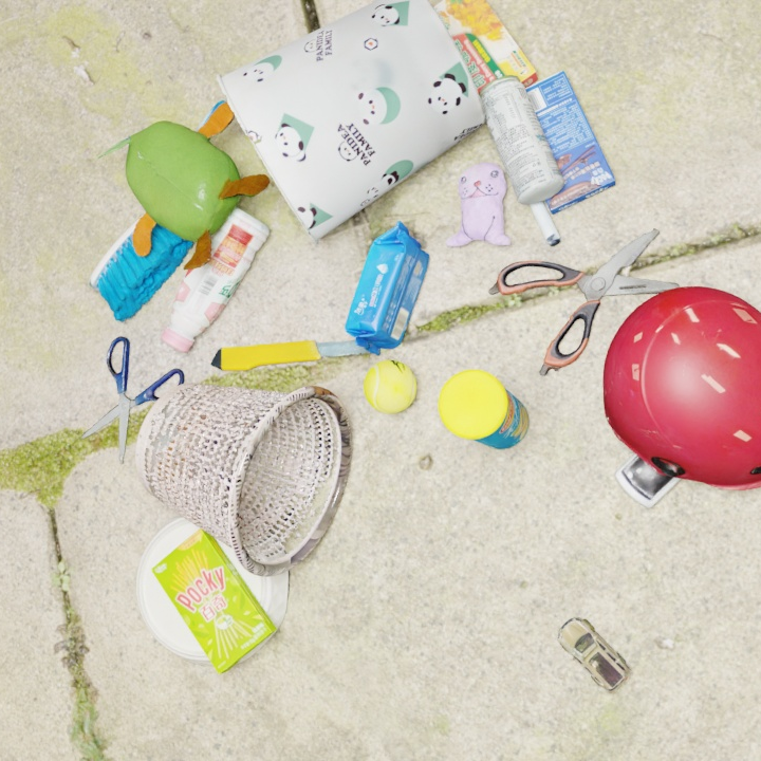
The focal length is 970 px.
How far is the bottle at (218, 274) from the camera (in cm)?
125.7
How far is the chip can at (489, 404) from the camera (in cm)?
107.4
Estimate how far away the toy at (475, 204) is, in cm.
119.4
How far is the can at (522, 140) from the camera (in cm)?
115.3
